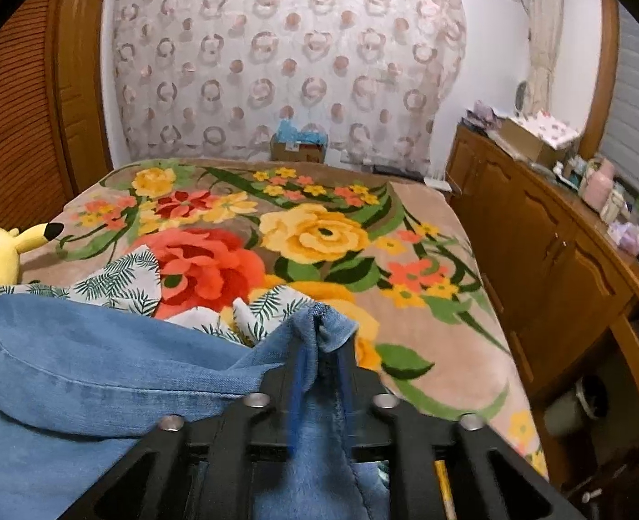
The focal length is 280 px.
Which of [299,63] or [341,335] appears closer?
[341,335]

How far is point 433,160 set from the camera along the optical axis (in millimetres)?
1614

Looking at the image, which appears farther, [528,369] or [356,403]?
[528,369]

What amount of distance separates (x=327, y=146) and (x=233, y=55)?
2.615ft

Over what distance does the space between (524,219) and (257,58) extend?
1561mm

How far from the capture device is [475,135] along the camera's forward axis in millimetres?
1288

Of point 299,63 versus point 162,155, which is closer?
point 299,63

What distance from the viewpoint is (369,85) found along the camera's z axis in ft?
4.374

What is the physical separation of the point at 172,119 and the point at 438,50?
1.639m

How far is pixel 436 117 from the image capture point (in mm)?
1444

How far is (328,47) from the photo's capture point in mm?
1205

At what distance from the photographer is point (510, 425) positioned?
28.1 centimetres

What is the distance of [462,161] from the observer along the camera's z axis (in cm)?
143.4

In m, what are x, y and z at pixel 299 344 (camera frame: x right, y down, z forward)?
(-0.008, 0.032, 0.104)

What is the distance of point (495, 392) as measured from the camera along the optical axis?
32.5 centimetres

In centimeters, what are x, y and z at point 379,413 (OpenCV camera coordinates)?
(1.7, 4.3, 6.9)

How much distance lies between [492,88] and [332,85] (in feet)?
3.326
